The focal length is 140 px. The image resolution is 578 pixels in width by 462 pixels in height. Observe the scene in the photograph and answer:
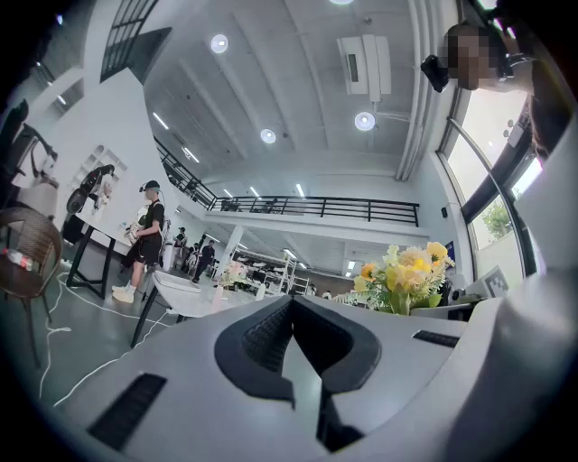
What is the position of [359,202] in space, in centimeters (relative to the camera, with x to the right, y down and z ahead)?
(183.6, -71.6, 333.6)

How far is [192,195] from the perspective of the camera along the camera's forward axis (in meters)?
4.81

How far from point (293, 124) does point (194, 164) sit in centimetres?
603.8

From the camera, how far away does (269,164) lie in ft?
17.47

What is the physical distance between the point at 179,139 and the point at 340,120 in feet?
23.87

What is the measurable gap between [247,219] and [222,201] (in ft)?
7.09

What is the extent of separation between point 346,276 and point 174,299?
20.245ft

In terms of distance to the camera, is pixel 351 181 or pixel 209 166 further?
pixel 209 166

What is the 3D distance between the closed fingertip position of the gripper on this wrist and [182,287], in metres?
0.95

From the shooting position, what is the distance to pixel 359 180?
3.78 m

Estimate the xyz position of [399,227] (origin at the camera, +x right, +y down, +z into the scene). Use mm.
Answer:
(2306, -38, 2430)

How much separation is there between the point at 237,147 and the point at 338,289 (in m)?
7.63

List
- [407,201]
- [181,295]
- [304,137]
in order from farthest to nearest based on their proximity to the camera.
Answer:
[304,137], [407,201], [181,295]

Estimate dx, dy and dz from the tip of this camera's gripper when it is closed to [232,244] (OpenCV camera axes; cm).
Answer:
(-174.4, 38.3, 381.6)

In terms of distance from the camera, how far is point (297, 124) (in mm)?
3947

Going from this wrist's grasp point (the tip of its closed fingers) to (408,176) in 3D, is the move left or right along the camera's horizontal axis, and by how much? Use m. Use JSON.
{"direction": "right", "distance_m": 3.387}

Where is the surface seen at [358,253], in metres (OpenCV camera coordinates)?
(2.181, 0.756, 4.092)

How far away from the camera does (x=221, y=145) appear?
5381 mm

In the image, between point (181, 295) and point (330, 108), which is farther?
point (330, 108)

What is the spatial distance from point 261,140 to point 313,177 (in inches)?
109.63

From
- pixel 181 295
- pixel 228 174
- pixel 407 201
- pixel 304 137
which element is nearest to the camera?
pixel 181 295

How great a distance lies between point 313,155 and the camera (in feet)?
15.35

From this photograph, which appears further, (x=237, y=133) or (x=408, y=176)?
(x=237, y=133)

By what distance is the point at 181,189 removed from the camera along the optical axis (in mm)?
4256

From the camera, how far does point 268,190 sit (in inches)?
260.39

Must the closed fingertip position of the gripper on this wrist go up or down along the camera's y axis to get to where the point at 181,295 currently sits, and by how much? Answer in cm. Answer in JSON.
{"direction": "down", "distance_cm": 32.3}

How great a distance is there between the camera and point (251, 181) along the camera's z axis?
631.0 cm
